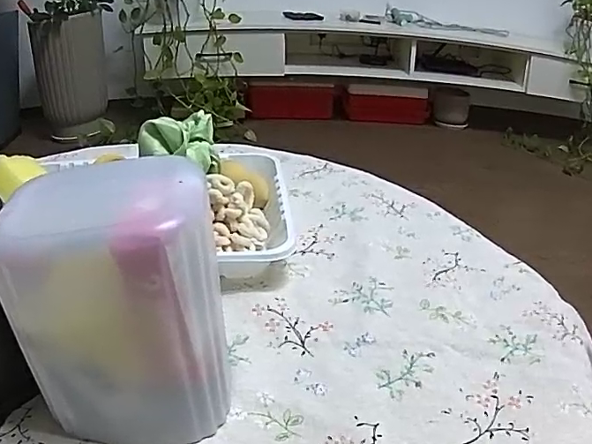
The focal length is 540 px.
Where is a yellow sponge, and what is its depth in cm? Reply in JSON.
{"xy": [7, 172], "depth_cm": 41.6}
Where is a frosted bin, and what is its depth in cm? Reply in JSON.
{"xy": [100, 259], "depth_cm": 21.7}
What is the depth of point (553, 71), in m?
1.697
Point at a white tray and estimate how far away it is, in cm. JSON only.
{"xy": [237, 264], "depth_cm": 36.9}
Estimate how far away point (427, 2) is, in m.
1.873
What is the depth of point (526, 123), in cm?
203.4
